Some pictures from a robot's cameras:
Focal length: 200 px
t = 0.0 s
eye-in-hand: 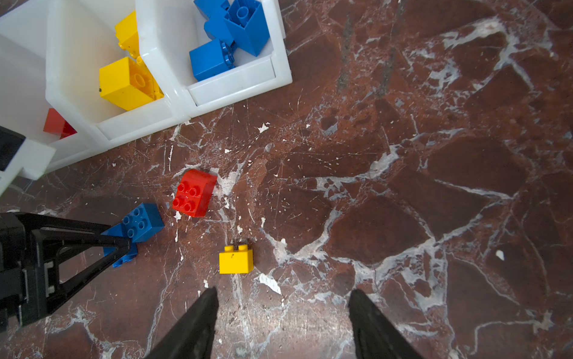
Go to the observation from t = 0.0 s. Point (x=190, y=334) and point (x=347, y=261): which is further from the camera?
point (x=347, y=261)
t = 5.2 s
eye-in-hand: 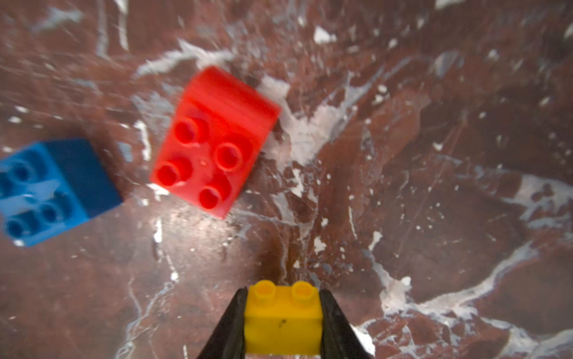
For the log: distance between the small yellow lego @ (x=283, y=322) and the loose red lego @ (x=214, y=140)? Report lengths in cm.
7.0 cm
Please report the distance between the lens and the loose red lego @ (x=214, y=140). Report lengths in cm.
7.3 cm
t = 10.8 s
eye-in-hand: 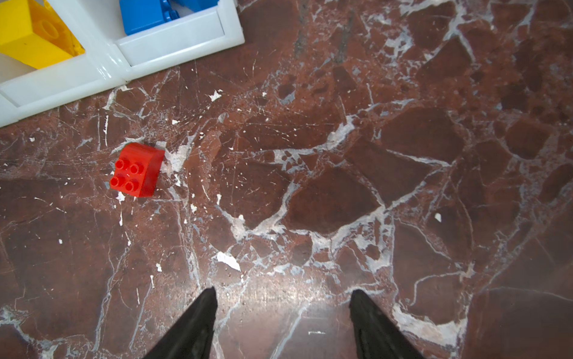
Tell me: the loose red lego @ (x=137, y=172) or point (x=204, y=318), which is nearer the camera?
point (x=204, y=318)
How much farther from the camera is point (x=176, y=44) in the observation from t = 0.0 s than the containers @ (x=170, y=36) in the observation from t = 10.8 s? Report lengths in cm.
3.9 cm
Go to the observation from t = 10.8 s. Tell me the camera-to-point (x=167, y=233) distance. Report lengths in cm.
20.8 cm
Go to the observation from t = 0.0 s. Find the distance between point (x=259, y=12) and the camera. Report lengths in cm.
21.2 cm
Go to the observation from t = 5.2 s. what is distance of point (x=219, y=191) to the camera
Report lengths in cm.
7.3 cm
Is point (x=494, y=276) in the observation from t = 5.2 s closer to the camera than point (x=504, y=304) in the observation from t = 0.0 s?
yes
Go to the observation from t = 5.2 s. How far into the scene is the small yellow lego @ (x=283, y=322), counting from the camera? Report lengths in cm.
7.9 cm
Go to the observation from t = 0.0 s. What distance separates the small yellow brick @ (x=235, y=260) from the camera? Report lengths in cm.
20.5 cm
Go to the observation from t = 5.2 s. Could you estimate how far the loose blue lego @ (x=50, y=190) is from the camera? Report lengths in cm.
7.6 cm
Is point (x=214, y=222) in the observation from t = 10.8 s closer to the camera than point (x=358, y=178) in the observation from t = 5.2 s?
no
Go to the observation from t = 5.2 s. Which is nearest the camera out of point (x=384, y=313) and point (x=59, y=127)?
point (x=59, y=127)
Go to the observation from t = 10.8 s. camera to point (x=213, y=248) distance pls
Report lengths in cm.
20.4 cm
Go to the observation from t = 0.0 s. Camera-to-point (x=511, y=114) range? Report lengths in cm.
18.9 cm
